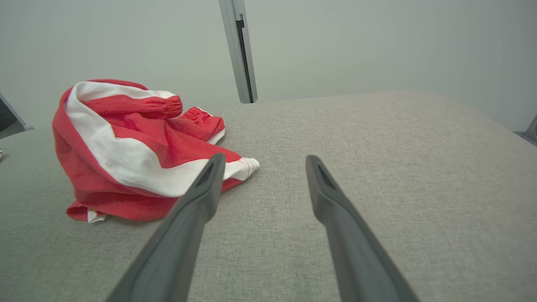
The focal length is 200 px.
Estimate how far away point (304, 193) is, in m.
0.20
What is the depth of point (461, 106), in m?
0.30
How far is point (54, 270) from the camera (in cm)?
16.3
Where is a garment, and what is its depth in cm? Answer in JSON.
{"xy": [126, 150], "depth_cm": 14.8}
